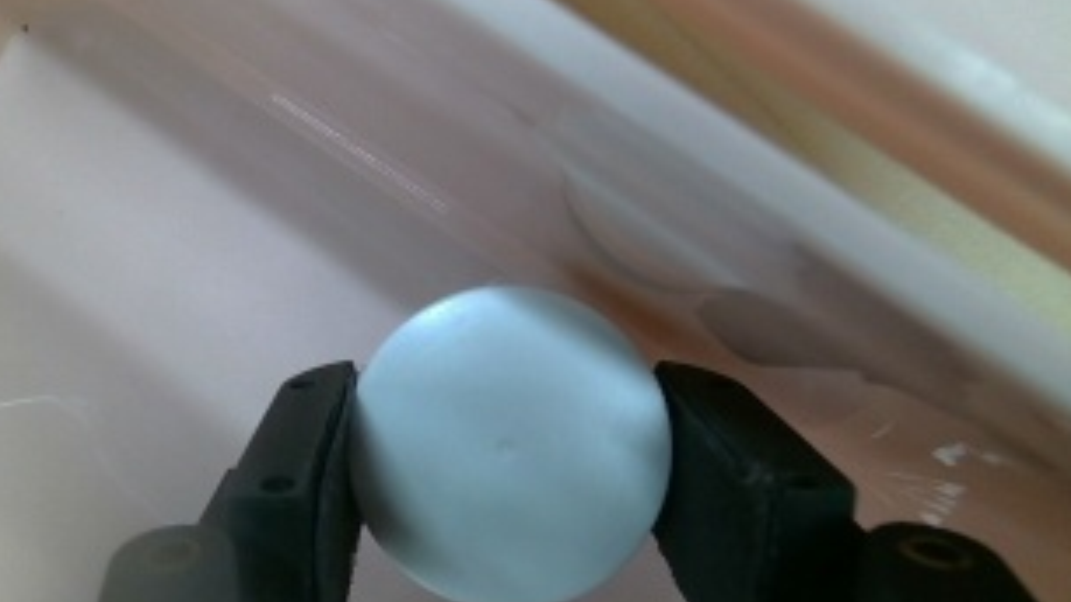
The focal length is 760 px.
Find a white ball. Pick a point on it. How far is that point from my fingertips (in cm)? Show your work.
Where the fingertips would meet: at (496, 421), depth ≈ 11.2 cm
White ball: at (512, 418), depth ≈ 9.0 cm
Ahead = object depth - fingertip depth = 9.0 - 11.2 = -2.2 cm
Right of the fingertips ≈ 0.0 cm
Down from the fingertips ≈ -0.2 cm
Distance = √(ahead² + right² + down²) = √((-2.2)² + 0.0² + (-0.2)²) = 2.2 cm
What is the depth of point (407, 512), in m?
0.091
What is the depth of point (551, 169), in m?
0.157
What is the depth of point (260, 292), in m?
0.169
